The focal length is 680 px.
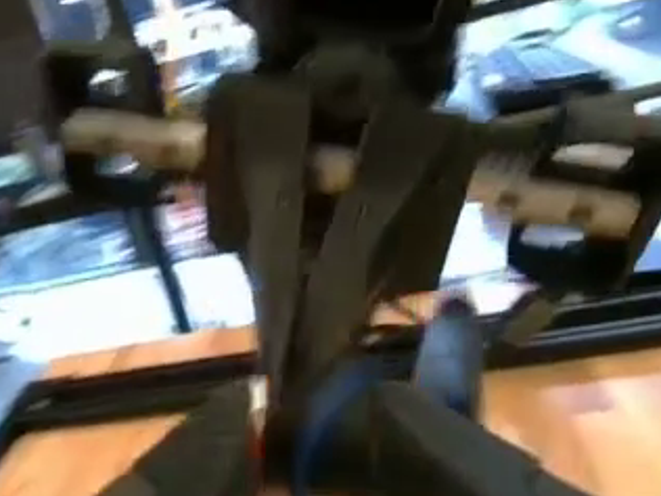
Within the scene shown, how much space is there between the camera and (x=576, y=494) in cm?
6.9

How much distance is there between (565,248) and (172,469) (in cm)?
17.7

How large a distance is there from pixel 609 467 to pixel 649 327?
0.551 ft

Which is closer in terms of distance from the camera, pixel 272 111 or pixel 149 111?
pixel 272 111

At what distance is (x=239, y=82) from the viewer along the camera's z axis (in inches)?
7.36

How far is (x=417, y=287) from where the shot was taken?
0.203 metres

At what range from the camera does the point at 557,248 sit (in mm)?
222

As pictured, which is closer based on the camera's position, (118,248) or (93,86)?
(93,86)

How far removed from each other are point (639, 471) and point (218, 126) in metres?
0.417

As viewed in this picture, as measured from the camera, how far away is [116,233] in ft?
11.697

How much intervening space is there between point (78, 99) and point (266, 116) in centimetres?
6.6

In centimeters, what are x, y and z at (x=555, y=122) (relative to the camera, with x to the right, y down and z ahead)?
(5.9, -3.3, 19.4)

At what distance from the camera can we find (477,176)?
202 mm

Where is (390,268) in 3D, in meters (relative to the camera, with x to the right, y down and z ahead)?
(0.015, 0.006, 0.182)

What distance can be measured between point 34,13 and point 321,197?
3.059m

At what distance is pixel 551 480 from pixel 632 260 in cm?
15.2

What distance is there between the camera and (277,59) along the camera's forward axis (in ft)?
0.683

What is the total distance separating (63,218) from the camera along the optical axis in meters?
1.815

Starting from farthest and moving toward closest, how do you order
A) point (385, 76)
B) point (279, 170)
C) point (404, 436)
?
point (385, 76) → point (279, 170) → point (404, 436)

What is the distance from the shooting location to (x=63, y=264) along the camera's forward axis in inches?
139.93

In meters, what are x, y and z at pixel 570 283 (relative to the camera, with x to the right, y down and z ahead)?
(0.074, 0.012, 0.225)

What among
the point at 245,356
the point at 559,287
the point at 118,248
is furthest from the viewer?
the point at 118,248

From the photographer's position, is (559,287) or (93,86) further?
(559,287)
